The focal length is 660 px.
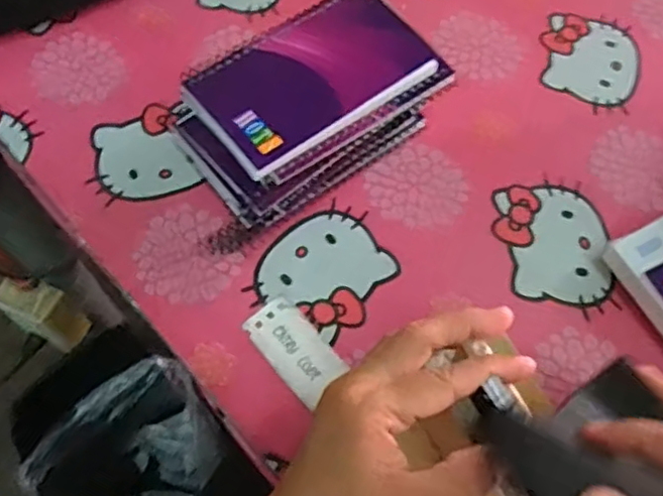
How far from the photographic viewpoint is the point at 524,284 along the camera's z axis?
15.62 inches

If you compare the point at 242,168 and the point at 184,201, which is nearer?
the point at 242,168

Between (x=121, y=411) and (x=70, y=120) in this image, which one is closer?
(x=70, y=120)

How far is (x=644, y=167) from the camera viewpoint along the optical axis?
43.3 centimetres

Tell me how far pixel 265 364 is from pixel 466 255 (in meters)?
0.139

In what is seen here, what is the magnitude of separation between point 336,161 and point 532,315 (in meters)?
0.148

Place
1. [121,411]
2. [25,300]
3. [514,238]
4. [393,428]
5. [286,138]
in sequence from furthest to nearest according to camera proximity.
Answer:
[121,411], [25,300], [514,238], [286,138], [393,428]

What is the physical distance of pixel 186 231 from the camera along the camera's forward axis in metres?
0.415

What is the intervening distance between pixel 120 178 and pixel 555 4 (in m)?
0.349

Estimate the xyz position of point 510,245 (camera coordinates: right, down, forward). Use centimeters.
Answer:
(11.2, -0.2, 40.9)

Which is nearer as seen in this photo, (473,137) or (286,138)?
(286,138)

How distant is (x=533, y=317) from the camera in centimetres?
38.8

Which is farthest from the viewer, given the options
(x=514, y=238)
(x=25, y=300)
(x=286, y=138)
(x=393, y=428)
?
(x=25, y=300)

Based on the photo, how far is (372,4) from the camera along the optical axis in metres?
0.418

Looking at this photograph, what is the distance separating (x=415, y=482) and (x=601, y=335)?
0.177 meters

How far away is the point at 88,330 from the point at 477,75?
2.246 feet

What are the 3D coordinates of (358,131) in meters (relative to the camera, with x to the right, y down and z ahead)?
(0.016, -0.068, 0.383)

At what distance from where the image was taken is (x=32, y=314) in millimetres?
812

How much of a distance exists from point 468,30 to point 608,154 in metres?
0.140

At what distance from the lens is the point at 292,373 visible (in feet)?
1.236

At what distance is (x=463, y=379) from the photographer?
27.9cm

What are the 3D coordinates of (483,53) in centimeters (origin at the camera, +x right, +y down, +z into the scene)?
(11.2, -14.3, 47.8)

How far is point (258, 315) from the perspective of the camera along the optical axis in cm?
39.0
